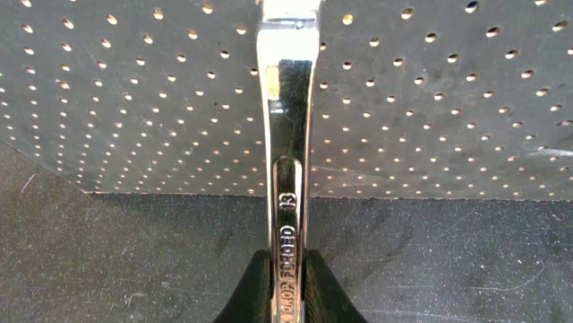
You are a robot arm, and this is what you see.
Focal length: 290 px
[request] Which of point column 363, row 145 or point column 60, row 216 is the shorter distance from the camera? Tell me briefly.
[reply] Point column 363, row 145 is closer.
[request] Which of point column 109, row 213 or point column 496, row 137 is the shorter distance from the camera? Tell me briefly.
[reply] Point column 496, row 137 is closer.
[request] Which of point column 225, row 128 or point column 160, row 62 is the shorter distance from the camera? Tell me briefly.
[reply] Point column 160, row 62 is closer.
[request] Is point column 482, row 302 nearer than 12 cm to the camera or not? (yes/no)
[reply] no
[request] Find the real distance, not the image one, between point column 160, row 62 and point column 363, row 145. Tell me briefly.
[reply] Just about 14 cm.
[request] How far does point column 496, row 137 sit from point column 60, row 216? Tell me briefly.
[reply] Estimated: 43 cm.
[request] In the actual world, point column 109, row 213 is how far from point column 225, row 128? Tell me briefly.
[reply] 21 cm or so.
